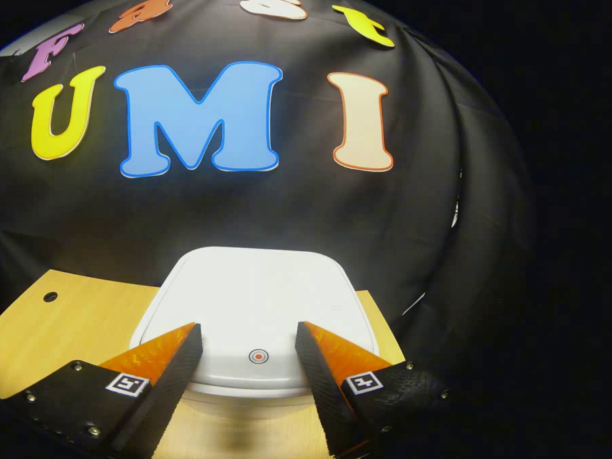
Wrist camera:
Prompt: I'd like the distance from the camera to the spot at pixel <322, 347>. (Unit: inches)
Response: ~4.6 in

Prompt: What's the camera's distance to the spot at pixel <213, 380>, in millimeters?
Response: ~104 mm

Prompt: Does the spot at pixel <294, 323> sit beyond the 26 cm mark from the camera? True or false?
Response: false

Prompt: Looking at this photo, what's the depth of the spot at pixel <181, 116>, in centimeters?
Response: ~32.2 cm

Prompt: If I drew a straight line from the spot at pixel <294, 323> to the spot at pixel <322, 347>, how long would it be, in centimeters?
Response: ~6.6 cm

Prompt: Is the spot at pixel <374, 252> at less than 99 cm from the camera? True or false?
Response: true

